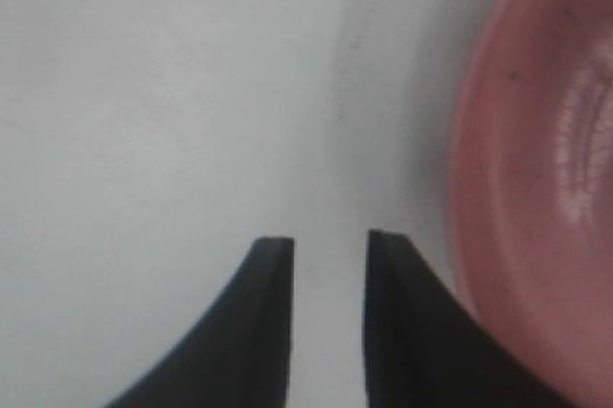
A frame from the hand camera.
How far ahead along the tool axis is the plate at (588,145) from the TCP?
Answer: In the gripper's forward direction, the gap from the tips to the plate at (588,145) measures 10.2 centimeters.
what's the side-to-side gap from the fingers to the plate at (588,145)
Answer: The left-right offset of the plate at (588,145) with respect to the end effector is 8.2 centimeters to the right.
